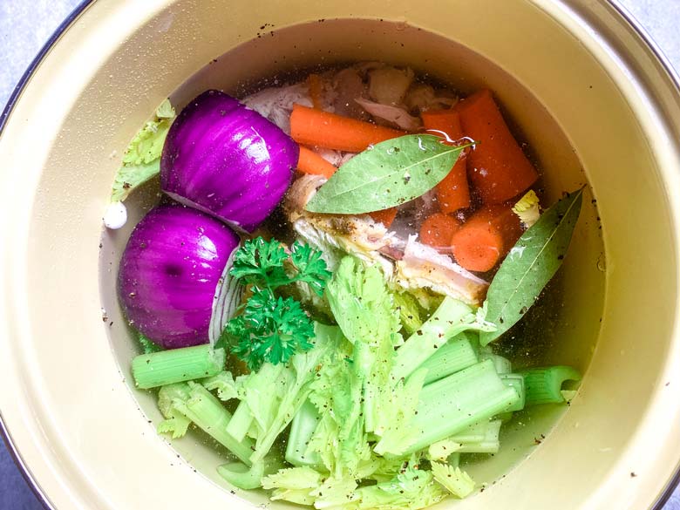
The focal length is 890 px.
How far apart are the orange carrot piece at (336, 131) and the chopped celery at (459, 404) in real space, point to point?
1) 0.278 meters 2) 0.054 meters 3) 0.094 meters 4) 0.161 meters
4)
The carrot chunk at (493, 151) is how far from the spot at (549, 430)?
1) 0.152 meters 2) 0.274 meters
1)
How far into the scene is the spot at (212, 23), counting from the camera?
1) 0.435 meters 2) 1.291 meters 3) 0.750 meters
1)
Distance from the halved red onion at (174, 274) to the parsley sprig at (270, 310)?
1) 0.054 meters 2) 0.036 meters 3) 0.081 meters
1)
